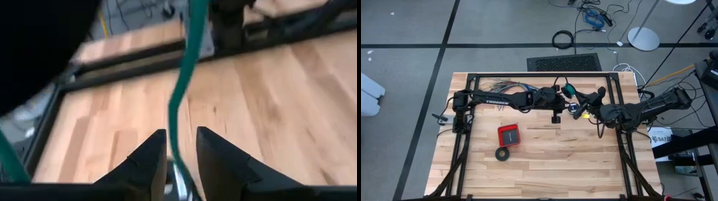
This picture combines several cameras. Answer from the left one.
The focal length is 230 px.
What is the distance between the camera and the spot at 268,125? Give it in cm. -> It's roughly 33.0 cm from the lens.
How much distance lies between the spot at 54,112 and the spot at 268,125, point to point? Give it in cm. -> approx 39.5 cm
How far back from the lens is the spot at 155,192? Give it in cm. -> Around 7.2 cm.
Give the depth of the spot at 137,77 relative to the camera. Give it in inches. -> 18.4 in from the camera.
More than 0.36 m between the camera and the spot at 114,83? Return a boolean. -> True
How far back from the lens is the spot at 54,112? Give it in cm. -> It's 45.0 cm away.
